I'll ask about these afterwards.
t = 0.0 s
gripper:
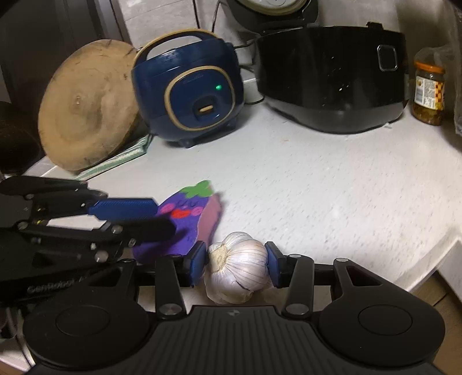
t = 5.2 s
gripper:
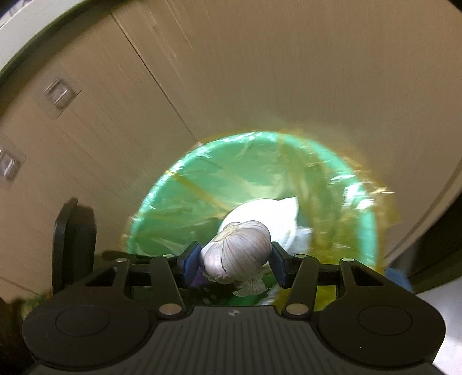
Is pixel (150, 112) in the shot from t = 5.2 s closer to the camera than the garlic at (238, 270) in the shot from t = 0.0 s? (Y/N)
N.
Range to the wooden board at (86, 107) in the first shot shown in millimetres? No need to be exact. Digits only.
424
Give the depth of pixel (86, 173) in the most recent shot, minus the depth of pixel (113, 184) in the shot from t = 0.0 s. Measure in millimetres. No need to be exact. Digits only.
-121
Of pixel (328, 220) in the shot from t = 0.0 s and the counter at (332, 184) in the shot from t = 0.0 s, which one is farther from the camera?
counter at (332, 184) in the shot from t = 0.0 s
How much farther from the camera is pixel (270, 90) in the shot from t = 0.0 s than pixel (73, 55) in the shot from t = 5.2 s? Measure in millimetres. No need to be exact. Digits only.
211
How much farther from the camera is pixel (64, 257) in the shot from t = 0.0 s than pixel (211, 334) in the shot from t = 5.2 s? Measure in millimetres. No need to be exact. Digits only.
31
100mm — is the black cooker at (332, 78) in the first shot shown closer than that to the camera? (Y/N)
N.
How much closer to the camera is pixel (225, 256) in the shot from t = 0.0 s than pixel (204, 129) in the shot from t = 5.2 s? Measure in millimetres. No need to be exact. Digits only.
257
